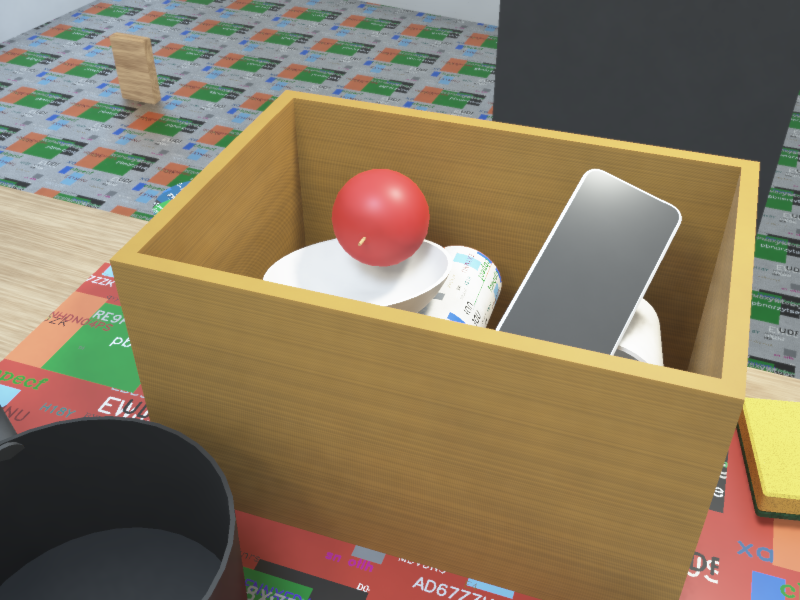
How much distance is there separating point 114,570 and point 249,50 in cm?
338.0

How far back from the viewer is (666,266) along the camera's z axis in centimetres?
71.1

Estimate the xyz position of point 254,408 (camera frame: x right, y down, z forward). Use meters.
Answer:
(-0.097, 0.073, 0.594)

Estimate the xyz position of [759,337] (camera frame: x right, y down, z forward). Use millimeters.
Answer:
(920, 96, 2271)

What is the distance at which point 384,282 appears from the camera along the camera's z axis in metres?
0.714

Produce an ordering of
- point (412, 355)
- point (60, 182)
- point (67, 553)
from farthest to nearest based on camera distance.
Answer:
point (60, 182), point (67, 553), point (412, 355)

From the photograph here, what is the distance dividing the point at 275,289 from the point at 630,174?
0.302 meters

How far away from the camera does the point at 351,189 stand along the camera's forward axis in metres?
0.663

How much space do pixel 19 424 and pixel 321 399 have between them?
0.327m

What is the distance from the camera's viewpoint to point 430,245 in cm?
69.8

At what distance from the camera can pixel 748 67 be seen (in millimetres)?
1589

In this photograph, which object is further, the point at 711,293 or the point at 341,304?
the point at 711,293

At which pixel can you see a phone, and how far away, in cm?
(594,266), 60.4 cm

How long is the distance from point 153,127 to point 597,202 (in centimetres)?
282.4

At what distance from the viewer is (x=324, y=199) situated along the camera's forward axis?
2.582 feet

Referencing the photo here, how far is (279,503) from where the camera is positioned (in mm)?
650

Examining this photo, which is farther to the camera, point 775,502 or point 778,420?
point 778,420

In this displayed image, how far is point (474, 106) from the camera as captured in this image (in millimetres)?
3317
